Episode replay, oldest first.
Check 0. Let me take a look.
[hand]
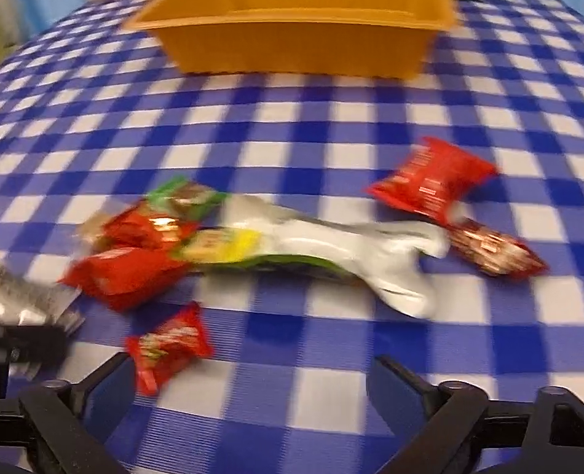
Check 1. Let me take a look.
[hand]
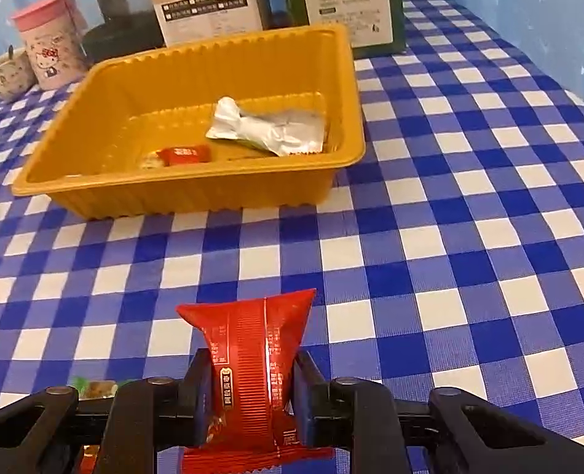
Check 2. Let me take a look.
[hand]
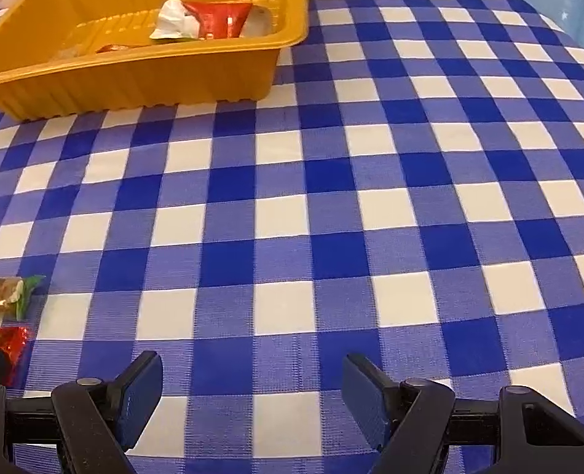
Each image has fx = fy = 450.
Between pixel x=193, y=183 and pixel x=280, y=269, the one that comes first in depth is pixel x=280, y=269.
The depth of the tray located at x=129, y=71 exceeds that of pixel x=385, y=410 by eighteen centimetres.
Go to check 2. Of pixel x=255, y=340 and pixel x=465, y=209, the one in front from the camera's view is pixel x=255, y=340.
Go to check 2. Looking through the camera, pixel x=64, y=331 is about twenty centimetres away.
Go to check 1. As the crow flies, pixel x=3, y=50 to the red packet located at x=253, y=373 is one hundred twenty-three centimetres.
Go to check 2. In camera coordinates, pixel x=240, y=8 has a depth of thirty centimetres.
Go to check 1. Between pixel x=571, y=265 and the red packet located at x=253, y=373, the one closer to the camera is the red packet located at x=253, y=373.
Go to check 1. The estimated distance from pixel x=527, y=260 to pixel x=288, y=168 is seventeen centimetres.
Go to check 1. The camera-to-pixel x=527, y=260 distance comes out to twenty-eight centimetres.
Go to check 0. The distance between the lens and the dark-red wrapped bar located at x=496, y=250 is twenty centimetres.
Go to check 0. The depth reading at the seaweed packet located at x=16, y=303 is twenty centimetres.
